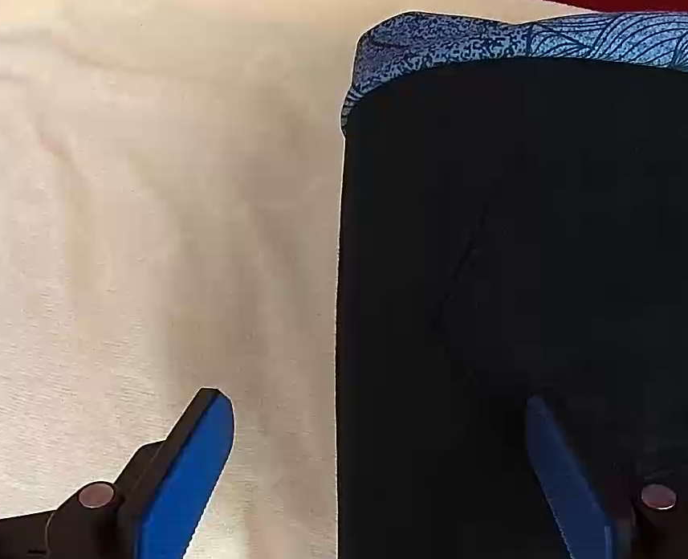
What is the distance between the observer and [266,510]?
0.545ft

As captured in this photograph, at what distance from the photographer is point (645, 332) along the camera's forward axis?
12.3 cm

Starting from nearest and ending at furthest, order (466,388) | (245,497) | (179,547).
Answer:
1. (179,547)
2. (466,388)
3. (245,497)

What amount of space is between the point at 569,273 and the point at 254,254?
11.7cm

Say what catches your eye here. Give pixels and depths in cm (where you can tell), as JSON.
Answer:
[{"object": "cream towel", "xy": [36, 198], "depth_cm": 19.7}, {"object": "blue patterned waistband", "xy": [614, 46]}]

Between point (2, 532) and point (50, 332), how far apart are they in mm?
132

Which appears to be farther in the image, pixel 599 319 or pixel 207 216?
pixel 207 216

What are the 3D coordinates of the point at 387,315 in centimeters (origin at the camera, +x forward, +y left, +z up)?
(13.6, -1.2, -1.0)

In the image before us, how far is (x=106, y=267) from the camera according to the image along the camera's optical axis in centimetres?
19.1

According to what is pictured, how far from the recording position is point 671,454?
0.11m

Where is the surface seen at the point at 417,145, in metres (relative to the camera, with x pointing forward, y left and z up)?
(0.151, -0.023, 0.042)

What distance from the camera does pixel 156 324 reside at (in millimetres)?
186

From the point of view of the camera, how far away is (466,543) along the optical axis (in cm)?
10.8

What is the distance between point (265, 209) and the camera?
197 millimetres

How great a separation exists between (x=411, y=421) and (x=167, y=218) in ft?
0.43

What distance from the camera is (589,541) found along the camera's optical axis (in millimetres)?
73

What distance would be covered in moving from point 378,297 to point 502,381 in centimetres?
4.1
